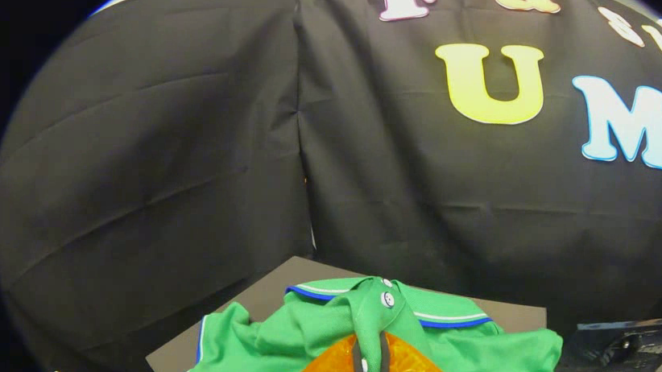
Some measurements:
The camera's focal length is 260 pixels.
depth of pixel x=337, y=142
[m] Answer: About 0.831m.
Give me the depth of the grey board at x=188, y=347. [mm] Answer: The depth is 223mm.
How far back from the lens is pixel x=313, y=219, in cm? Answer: About 90.2cm from the camera.
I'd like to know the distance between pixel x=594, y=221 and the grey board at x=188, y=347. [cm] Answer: My estimate is 96.4cm.
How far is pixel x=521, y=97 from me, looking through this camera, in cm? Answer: Roughly 57.2cm.
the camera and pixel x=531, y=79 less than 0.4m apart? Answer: no
